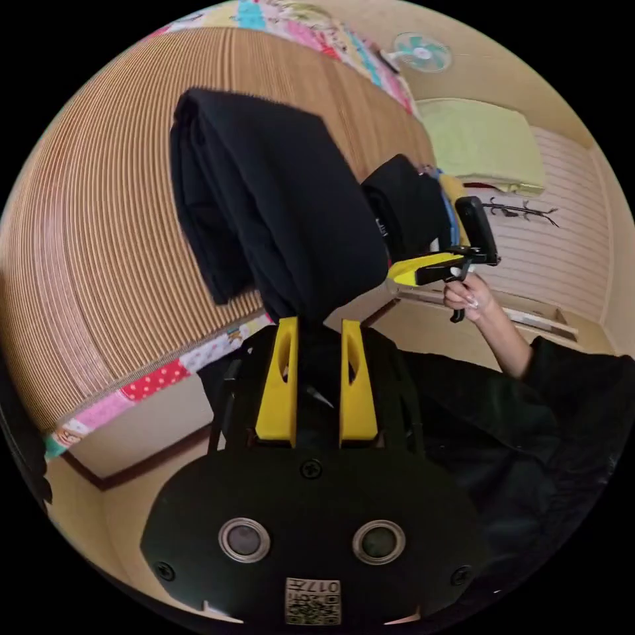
Give me the range from the camera to the spot at pixel column 391, row 165. In millimeters, please. Reply in plain English.
It's 303 mm away.

the depth at the spot at pixel column 387, row 179? In millimeters, please. Reply in plain English.
I'd estimate 314 mm.

Judging from the image, how far is the spot at pixel column 391, row 165 from the spot at pixel column 387, row 179? In millimeters, please. Reply in plain English.
About 44 mm apart.

